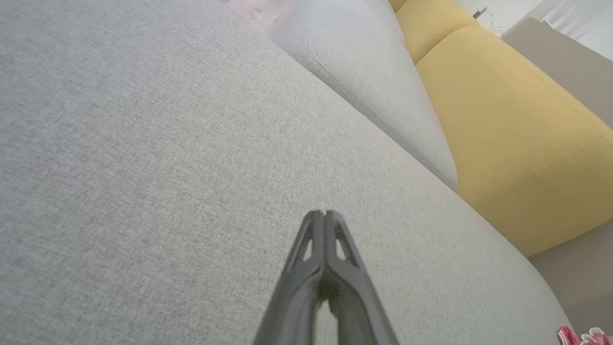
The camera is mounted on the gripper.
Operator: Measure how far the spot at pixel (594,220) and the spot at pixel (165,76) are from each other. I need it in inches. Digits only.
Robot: 40.3
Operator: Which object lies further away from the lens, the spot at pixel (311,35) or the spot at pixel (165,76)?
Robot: spot at pixel (311,35)
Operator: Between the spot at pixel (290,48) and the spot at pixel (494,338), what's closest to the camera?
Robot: spot at pixel (494,338)
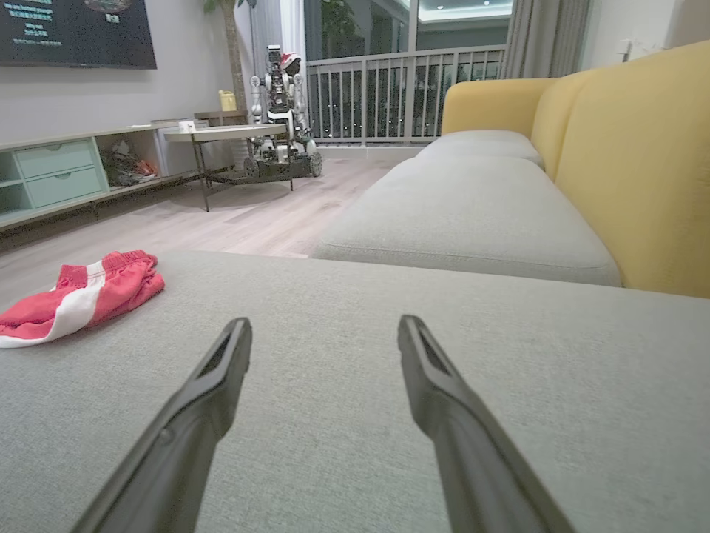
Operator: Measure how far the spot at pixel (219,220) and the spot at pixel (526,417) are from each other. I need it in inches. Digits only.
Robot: 84.1
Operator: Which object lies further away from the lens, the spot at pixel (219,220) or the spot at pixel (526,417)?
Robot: spot at pixel (219,220)
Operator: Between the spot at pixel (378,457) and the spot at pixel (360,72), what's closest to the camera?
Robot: spot at pixel (378,457)
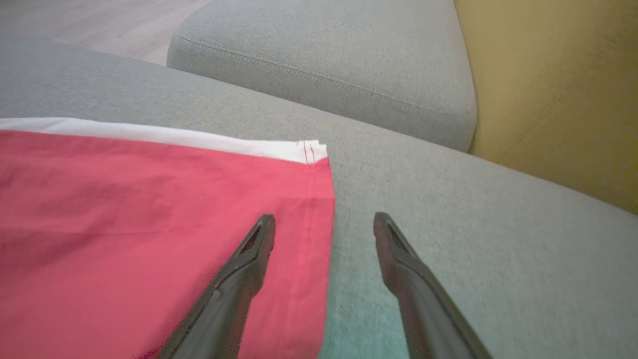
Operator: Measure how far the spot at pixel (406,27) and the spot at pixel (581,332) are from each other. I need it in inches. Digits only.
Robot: 21.6
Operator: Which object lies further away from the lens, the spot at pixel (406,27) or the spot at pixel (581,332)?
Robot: spot at pixel (406,27)
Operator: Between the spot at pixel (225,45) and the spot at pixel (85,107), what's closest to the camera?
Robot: spot at pixel (85,107)
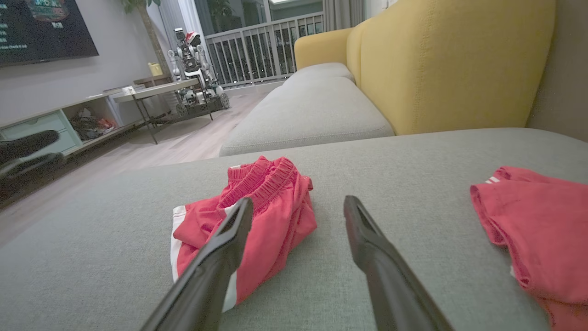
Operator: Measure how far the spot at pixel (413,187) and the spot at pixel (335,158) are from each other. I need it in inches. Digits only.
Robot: 5.8
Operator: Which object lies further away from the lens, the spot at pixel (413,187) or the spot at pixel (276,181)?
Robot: spot at pixel (413,187)
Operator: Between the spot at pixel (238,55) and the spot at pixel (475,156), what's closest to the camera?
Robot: spot at pixel (475,156)
